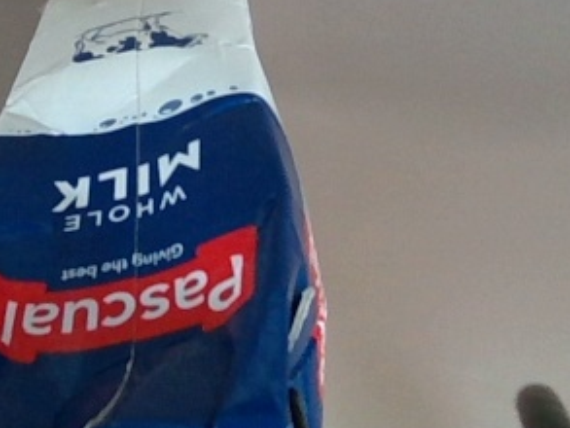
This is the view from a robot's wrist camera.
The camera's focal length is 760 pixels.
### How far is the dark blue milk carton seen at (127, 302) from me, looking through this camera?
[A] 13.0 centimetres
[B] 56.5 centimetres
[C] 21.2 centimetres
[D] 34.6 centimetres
A

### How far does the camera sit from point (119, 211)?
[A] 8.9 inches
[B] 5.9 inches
B

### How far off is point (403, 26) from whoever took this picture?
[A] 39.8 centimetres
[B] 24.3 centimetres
A

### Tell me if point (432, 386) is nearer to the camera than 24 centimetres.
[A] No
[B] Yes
A

